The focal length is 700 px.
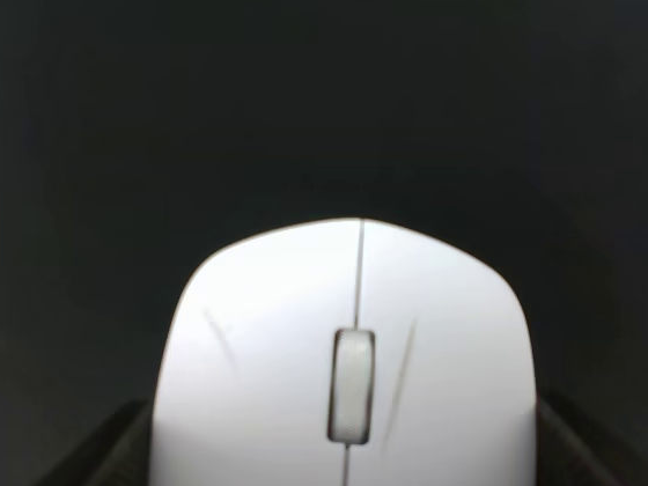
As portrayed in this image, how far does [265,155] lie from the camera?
0.167m

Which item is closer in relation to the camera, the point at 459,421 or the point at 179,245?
the point at 459,421

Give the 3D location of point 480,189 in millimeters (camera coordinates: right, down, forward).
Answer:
(38, -13, 172)

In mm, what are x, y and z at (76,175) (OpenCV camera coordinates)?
(-57, -16, 164)

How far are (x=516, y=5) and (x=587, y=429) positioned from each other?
0.106 m

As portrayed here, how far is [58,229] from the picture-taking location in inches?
6.46

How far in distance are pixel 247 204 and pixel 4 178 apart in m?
0.055

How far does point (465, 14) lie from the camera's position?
6.62 inches

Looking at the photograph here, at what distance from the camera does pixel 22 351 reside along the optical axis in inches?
6.51

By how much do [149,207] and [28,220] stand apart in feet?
0.090

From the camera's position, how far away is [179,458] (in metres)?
0.112

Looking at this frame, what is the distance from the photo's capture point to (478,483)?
4.34 inches

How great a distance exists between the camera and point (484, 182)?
17.2 cm

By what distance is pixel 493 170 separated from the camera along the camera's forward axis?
6.78 inches

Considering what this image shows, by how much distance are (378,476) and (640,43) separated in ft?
0.411

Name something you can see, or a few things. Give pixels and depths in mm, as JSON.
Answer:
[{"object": "mouse", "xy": [341, 375], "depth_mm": 112}]

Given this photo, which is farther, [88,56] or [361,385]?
[88,56]
